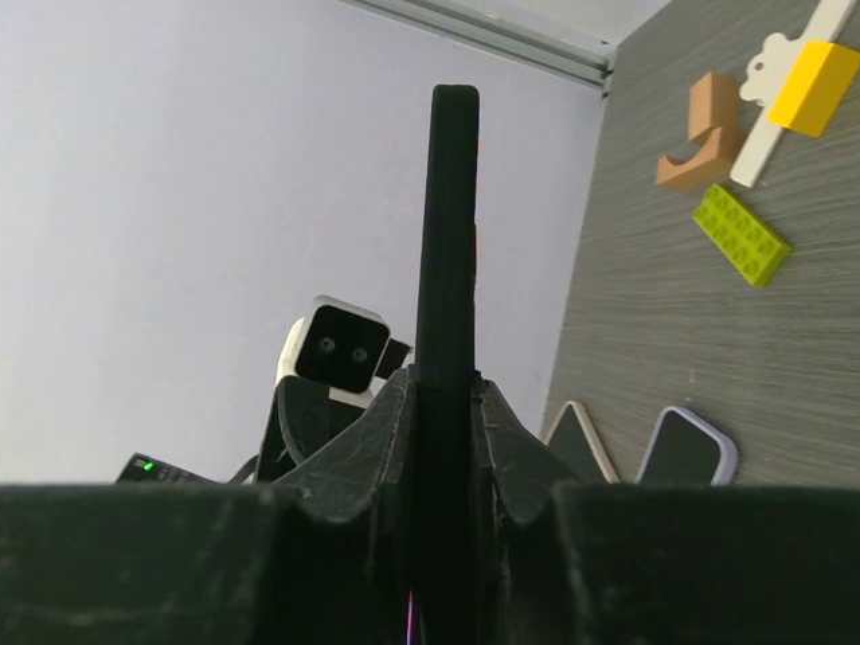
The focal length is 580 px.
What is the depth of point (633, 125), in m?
0.609
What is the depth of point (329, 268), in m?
0.692
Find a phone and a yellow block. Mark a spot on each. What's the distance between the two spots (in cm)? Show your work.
Phone: at (692, 453), depth ≈ 40.2 cm
Yellow block: at (827, 67), depth ≈ 34.8 cm
Difference in the image plane ≈ 25.2 cm
Depth difference = 40.2 - 34.8 = 5.4 cm
Total distance = sqrt(difference in the image plane^2 + depth difference^2) = sqrt(25.2^2 + 5.4^2) = 25.8 cm
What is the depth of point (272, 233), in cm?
67.6
